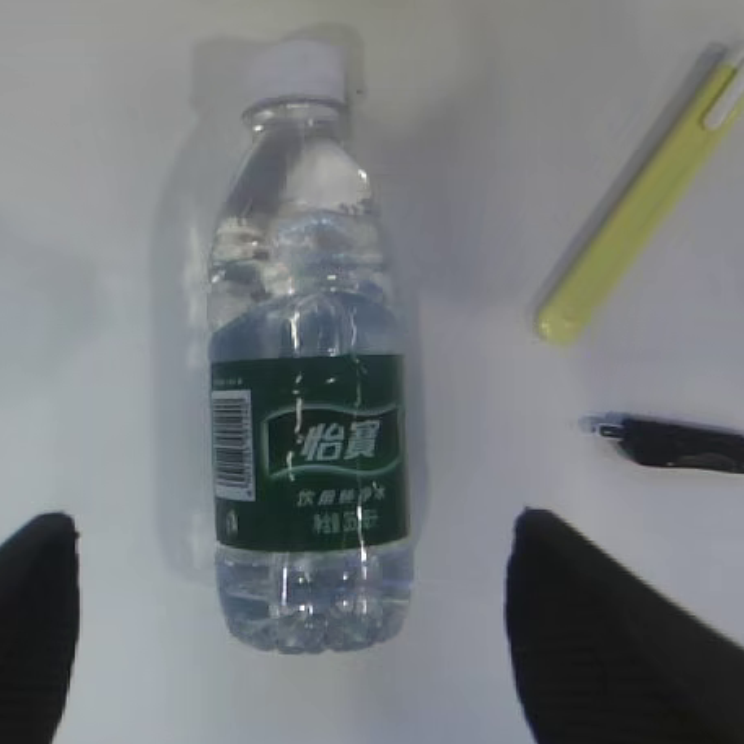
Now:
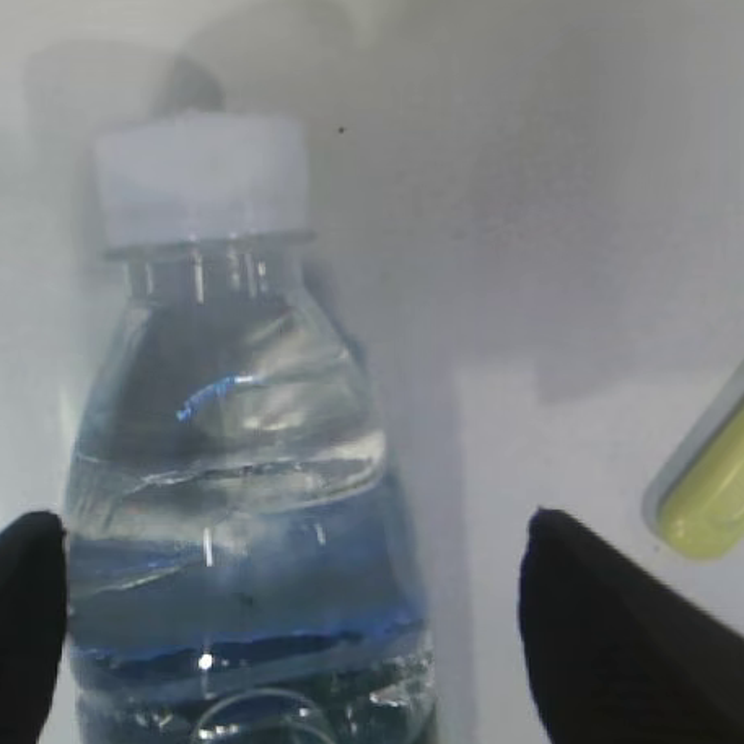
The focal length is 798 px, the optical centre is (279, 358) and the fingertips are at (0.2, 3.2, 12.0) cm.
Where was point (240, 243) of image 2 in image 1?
[309, 109]
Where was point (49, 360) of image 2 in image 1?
[199, 187]
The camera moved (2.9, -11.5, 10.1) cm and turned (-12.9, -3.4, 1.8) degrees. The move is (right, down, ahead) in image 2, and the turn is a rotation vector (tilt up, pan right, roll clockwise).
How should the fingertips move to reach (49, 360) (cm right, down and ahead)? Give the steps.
Same point in image 1: (199, 187)
Lens distortion: small
With the camera's turn undone = (199, 187) rotated by (12.9, 3.4, -1.8) degrees = (234, -11)
Disparity in y = -11 − 360 = -371 px
Pixels from centre = -11 − 358 = -369 px
Depth = (focal length × move down − pixels from centre × move ahead) ÷ disparity = (798 × (-11.5) − (-369) × 10.1) ÷ (-371) = (-9177 − (-3726.9)) ÷ (-371) = -5450.1 ÷ (-371) = 14.7 cm
Right of the camera = (x − centre x) × depth ÷ focal length = (49 − 279) × 14.7 ÷ 798 = -4.2 cm
Down from the camera = (y − centre y) × depth ÷ focal length = (360 − 358) × 14.7 ÷ 798 = 0.0 cm
From the fingertips = (right, down, depth) − fingertips = (-4.2, 0.0, 14.7) − (0.2, 3.2, 12.0) = (-4.4, -3.2, 2.7) cm
Is that point where the fingertips would close? no
